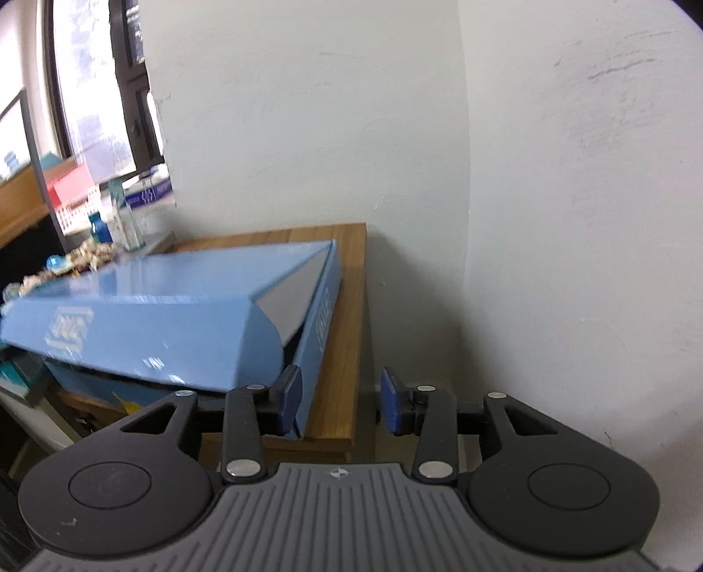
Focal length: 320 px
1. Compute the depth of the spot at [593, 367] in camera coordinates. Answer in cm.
20.4 centimetres
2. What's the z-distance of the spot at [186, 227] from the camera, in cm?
64.1 centimetres
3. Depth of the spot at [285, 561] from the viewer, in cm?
3.4 centimetres
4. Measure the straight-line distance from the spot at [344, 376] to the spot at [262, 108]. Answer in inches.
18.7 inches
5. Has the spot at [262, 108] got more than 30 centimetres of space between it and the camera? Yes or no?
yes
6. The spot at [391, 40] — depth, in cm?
41.4 centimetres
